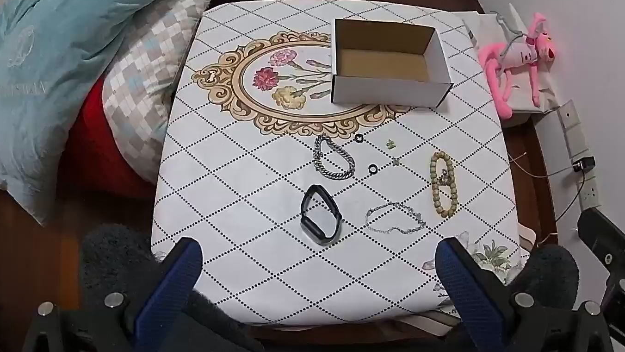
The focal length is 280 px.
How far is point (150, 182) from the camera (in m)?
0.52
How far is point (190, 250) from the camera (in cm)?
9.7
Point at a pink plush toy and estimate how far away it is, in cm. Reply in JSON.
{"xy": [495, 58], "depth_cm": 78.4}
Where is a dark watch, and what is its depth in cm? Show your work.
Pixel: (315, 189)
Endpoints: (303, 198), (338, 233)
Apparent size = sqrt((338 - 303)^2 + (233 - 198)^2) = 49 px
Real size ≈ 6.7 cm
Distance from the camera = focal length * real size / apparent size = 280 * 6.7 / 49 = 38.3 cm
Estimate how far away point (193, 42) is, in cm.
48.9
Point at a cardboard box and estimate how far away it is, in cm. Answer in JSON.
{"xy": [382, 62], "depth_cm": 46.6}
